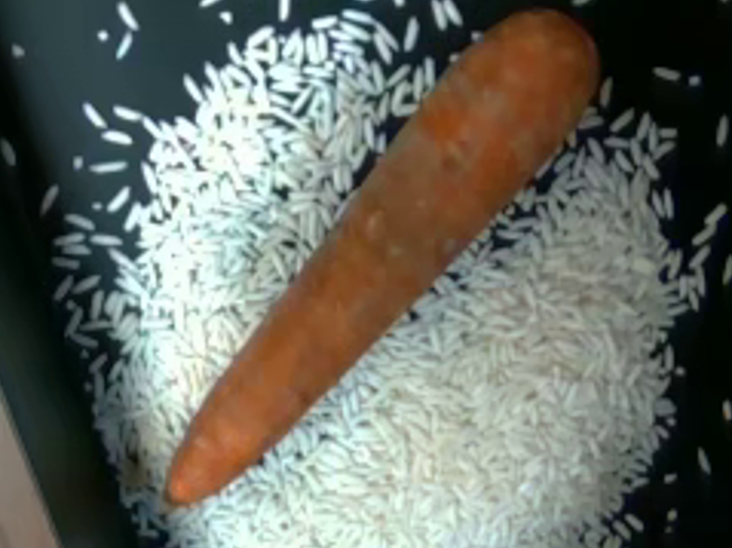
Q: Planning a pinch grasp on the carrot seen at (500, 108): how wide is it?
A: approximately 0.022 meters
